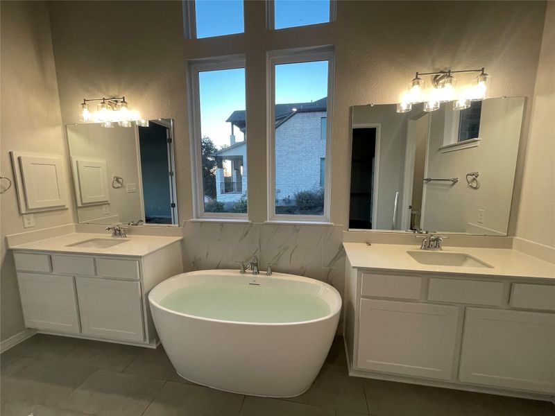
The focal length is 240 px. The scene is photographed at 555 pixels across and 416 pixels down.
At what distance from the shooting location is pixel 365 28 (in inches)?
71.2

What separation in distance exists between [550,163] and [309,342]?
6.33 ft

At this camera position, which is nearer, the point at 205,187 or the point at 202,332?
the point at 202,332

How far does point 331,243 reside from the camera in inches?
80.4

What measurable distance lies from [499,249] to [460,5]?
1.82 metres

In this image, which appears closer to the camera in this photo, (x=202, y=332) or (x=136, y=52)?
(x=202, y=332)

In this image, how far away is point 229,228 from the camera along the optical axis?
2184 millimetres

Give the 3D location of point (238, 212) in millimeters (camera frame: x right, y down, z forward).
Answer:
(-374, 44, 2287)

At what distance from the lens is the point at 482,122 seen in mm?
1762

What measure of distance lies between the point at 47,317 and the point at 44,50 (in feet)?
7.88

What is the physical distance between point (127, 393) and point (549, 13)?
12.4ft

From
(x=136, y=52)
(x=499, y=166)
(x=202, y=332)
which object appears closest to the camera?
(x=202, y=332)

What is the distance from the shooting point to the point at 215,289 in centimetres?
207

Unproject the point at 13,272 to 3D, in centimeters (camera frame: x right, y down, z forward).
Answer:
(-224, 55, 199)

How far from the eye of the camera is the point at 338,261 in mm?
2049

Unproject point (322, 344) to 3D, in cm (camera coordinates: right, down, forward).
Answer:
(28, 84, 145)

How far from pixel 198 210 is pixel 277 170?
2.85ft

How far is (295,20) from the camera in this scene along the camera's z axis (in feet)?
6.35

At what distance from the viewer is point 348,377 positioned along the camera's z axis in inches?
65.2

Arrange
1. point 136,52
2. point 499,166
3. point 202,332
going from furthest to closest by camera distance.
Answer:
point 136,52 → point 499,166 → point 202,332

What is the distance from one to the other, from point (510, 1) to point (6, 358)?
14.9ft

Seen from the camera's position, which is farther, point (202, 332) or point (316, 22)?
point (316, 22)

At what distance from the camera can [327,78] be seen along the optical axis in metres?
2.02
